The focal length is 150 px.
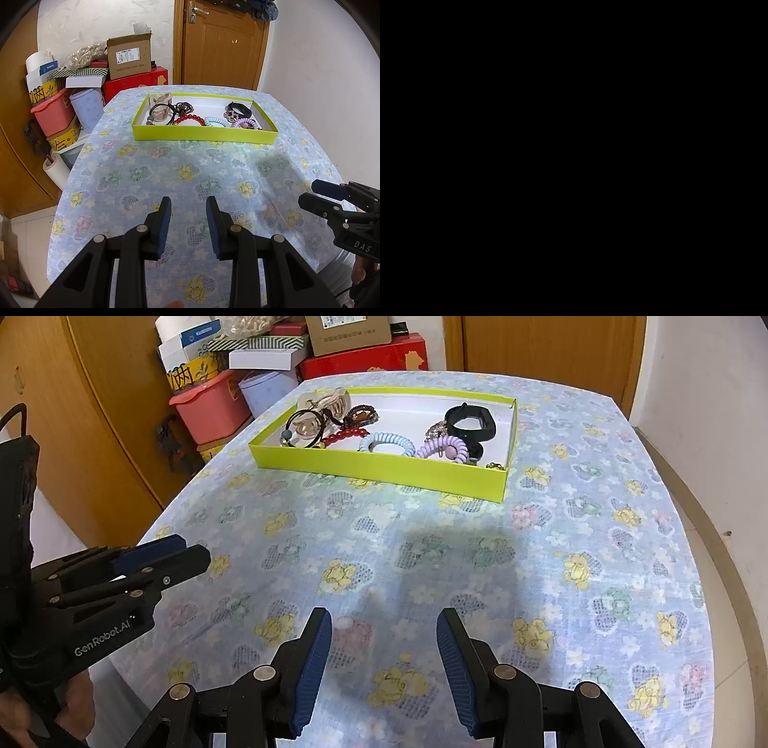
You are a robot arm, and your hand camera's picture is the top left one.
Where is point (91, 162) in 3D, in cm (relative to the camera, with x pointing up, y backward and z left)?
(0.0, -21.5, 16.9)

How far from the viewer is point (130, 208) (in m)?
0.17

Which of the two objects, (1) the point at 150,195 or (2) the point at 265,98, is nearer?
(1) the point at 150,195

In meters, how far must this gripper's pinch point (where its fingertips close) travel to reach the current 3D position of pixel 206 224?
0.05

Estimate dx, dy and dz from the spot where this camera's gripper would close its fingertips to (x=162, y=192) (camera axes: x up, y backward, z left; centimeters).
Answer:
(-0.5, -5.6, 3.4)

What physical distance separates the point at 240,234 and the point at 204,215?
0.10 m

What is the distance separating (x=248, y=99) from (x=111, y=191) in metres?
0.38

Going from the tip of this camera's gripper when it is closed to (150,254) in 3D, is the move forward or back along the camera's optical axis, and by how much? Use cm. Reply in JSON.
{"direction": "back", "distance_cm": 6.6}

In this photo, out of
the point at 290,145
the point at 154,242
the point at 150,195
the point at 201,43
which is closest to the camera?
the point at 154,242

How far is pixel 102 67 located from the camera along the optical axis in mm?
537

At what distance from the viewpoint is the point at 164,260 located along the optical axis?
128 millimetres

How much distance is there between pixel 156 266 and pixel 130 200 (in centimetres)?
9.0

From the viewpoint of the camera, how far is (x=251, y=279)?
4.1 centimetres

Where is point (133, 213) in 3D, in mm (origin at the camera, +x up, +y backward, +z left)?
(-63, -164, 67)

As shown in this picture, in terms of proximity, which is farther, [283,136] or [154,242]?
[283,136]

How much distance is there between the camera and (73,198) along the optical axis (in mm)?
165

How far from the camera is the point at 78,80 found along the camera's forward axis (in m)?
0.47

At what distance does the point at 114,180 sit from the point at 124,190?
0.03m

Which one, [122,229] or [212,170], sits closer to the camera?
[122,229]

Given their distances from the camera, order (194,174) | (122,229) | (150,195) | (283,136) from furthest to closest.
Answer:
(283,136) > (194,174) > (150,195) > (122,229)

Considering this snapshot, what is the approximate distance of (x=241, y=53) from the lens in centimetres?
93.3

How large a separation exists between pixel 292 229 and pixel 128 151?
0.936 ft

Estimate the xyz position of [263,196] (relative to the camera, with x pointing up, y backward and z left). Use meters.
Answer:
(-0.049, -0.186, -0.109)

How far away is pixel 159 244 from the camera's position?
0.07m

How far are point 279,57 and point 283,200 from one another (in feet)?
4.90

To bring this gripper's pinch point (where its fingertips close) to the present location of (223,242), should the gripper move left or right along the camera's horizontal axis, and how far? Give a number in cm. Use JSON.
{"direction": "right", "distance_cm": 2.0}

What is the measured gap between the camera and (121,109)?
342mm
